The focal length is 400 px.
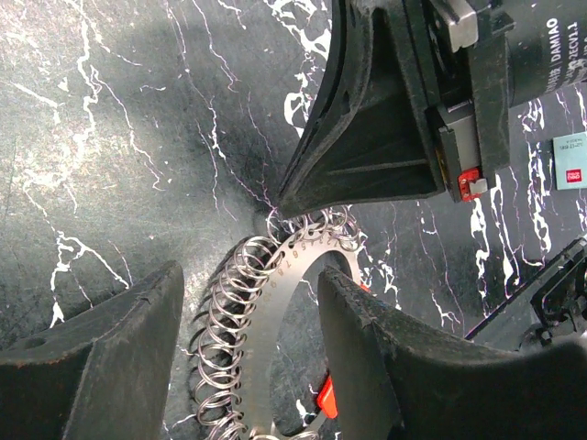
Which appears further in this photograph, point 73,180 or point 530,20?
point 73,180

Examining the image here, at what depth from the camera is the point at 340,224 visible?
25.6cm

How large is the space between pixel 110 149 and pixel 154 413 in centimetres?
12.2

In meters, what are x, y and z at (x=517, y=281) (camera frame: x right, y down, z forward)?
(0.205, 0.057, 0.382)

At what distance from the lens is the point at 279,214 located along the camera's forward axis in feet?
0.754

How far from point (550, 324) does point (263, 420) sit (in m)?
0.325

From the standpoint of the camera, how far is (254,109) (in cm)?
22.5

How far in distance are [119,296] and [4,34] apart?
134mm

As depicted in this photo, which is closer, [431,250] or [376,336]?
[376,336]

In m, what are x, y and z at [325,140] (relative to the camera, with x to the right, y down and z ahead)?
(0.013, -0.033, 0.168)

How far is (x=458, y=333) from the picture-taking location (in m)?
0.323

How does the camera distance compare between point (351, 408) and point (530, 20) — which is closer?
point (351, 408)

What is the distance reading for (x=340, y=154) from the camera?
6.92 inches

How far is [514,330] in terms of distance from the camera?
37.9 cm

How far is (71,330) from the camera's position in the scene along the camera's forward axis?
0.078m

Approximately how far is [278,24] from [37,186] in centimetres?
16.5

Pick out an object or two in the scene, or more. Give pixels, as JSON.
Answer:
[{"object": "keyring", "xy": [286, 284]}]

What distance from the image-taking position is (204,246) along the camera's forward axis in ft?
0.661
